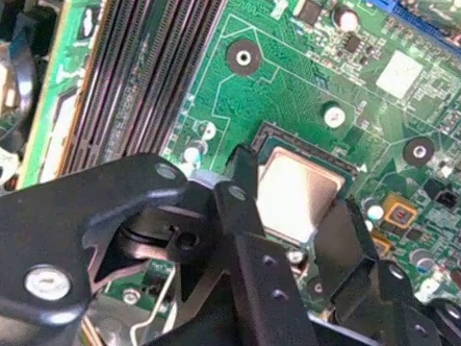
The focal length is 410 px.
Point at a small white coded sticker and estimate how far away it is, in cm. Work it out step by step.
Pixel: (404, 69)
Edges: (386, 67), (413, 83)
Size in the image = sqrt((413 - 386)**2 + (83 - 67)**2) = 31 px
Actual size ~ 1.1 cm
Depth = focal length * actual size / size in the image = 410 * 1.1 / 31 = 14.5 cm
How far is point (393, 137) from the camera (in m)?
0.154
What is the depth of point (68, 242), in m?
0.072
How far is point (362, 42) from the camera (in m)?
0.138
